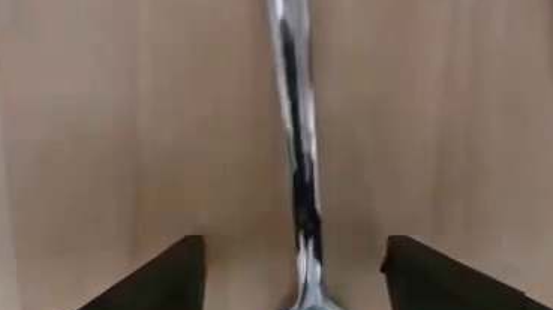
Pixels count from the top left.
- What is the two-direction offset between the gripper axis and the silver fork at pixel 294,125? In mm, please. Answer in JSON. Positive means right and up.
- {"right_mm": -3, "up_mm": 29}
- How much farther forward along the approach axis is the silver fork at pixel 294,125 than the fingertips? In mm, please. Answer in JSON.
- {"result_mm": 8}
